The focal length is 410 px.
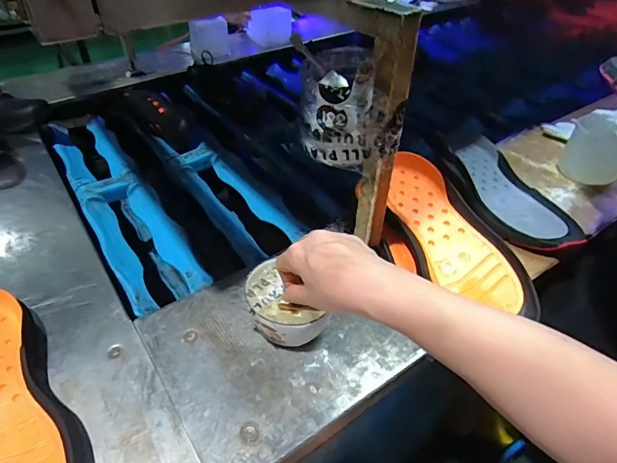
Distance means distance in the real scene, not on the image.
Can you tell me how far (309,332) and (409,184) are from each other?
0.274 m

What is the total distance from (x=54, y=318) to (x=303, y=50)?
1.484 ft

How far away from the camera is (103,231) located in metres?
0.705

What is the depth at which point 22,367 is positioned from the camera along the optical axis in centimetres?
40.9

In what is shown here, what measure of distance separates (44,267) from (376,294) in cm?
49.8

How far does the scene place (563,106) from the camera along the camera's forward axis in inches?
52.12

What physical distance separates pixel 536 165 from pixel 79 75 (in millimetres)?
1255

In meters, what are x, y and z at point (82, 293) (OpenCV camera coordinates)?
(-0.309, 0.085, 0.527)

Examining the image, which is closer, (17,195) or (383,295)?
(383,295)

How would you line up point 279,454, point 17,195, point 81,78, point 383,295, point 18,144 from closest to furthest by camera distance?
point 383,295
point 279,454
point 17,195
point 18,144
point 81,78

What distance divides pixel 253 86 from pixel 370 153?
2.552 ft

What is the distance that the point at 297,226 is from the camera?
0.726 metres

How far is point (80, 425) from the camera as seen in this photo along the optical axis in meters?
0.393

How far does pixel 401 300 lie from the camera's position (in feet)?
1.051

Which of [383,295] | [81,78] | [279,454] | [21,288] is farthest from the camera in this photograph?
[81,78]

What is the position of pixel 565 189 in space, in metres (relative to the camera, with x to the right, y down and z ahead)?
(0.440, -0.072, 0.748)

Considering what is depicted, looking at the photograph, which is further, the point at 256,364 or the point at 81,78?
the point at 81,78

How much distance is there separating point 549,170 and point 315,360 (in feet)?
1.993

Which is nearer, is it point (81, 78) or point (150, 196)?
point (150, 196)

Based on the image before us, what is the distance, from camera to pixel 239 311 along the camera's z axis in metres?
0.517

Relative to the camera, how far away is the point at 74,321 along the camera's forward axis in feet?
1.608

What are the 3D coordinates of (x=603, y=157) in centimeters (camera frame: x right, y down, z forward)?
(48.4, -12.3, 72.4)

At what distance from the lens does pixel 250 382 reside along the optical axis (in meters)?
0.443
